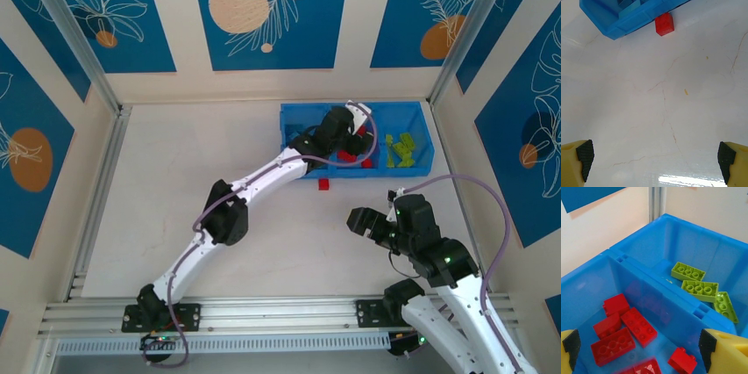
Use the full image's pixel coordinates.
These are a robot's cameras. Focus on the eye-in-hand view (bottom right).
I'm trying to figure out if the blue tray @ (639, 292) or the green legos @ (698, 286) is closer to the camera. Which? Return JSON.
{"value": "blue tray"}

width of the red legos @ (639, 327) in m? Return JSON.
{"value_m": 0.032}

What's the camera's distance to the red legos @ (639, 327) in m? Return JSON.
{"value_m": 0.256}

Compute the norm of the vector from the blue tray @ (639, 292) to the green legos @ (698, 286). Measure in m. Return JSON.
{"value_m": 0.122}

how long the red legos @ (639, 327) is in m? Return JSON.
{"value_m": 0.065}

